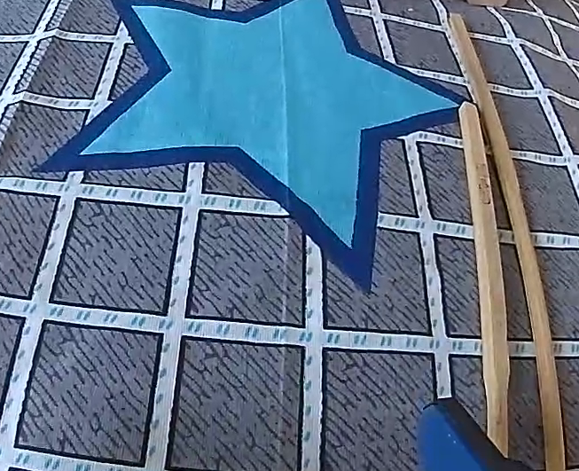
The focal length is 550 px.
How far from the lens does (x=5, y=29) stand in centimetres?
20.9

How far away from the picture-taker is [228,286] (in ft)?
0.509

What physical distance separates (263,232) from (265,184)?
0.019 metres

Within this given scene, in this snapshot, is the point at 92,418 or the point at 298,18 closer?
the point at 92,418

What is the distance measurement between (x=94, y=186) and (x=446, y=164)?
12.6cm

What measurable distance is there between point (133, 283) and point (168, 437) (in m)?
0.046

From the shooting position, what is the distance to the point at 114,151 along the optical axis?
0.178m

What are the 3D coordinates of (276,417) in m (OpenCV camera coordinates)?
(-0.002, 0.047, 0.136)

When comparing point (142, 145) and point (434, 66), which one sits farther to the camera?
point (434, 66)

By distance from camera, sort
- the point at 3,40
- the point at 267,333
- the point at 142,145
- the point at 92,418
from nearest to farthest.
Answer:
the point at 92,418
the point at 267,333
the point at 142,145
the point at 3,40

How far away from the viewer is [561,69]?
0.850ft

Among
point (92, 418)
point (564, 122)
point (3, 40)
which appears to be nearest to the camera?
point (92, 418)

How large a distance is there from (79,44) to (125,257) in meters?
0.109

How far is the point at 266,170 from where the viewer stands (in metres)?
0.182

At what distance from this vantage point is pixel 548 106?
0.773 feet

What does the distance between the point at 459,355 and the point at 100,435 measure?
0.340 ft

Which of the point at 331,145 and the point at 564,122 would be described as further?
the point at 564,122

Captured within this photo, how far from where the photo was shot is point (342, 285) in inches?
6.40

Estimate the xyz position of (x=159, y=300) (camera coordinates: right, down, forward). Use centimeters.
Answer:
(-3.6, 1.8, 14.9)

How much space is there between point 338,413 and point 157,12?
18.5cm

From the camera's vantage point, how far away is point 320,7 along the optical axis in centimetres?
24.9

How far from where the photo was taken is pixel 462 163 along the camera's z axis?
20.2 centimetres

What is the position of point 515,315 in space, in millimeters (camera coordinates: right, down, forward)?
(75, 25, 168)
